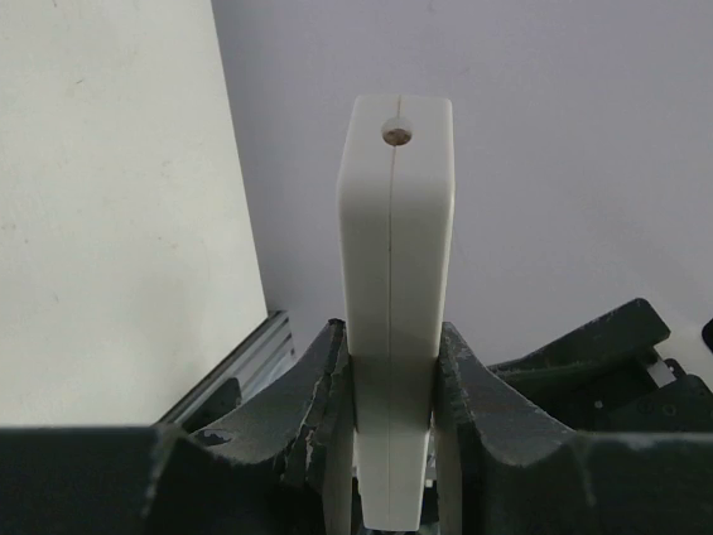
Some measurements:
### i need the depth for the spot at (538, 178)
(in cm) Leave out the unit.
75.0

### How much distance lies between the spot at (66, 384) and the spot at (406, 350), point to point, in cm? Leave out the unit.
45.6

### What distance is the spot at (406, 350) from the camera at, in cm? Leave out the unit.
11.2

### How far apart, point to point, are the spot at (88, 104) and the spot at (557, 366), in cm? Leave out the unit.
47.9

